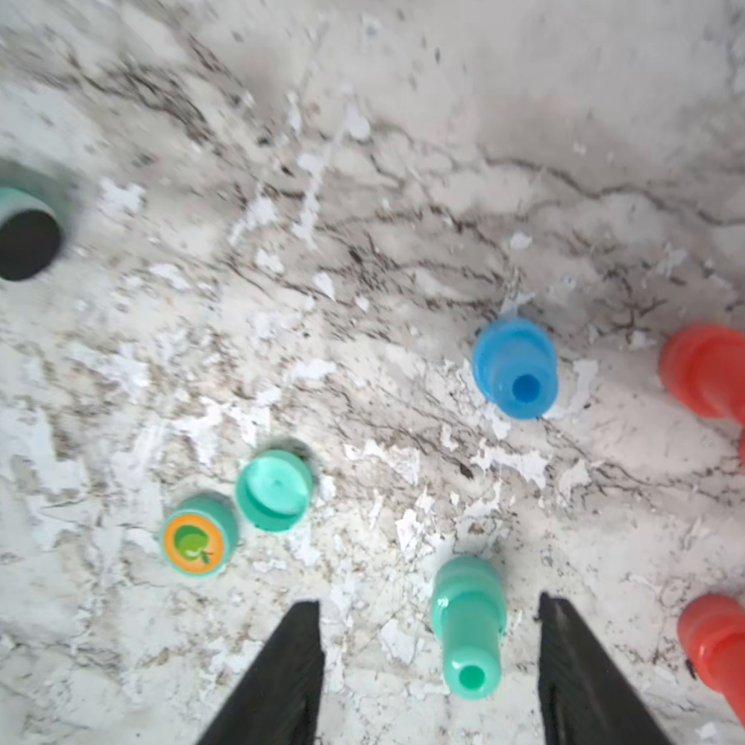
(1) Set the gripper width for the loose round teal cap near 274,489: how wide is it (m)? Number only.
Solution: 0.027
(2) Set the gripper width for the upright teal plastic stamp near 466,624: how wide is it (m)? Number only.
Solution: 0.024
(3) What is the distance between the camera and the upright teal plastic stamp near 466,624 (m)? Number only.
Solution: 0.158
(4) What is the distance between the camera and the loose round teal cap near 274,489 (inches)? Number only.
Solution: 7.1
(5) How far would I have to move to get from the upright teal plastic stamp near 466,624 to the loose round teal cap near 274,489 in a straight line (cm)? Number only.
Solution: 7.8
